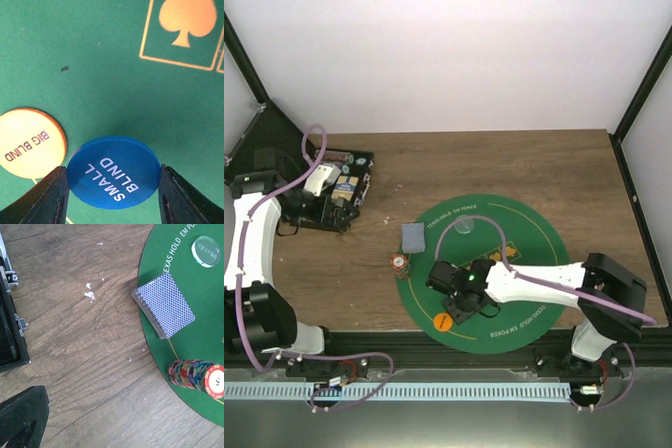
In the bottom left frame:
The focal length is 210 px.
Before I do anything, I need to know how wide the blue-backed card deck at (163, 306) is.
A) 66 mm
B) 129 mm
A
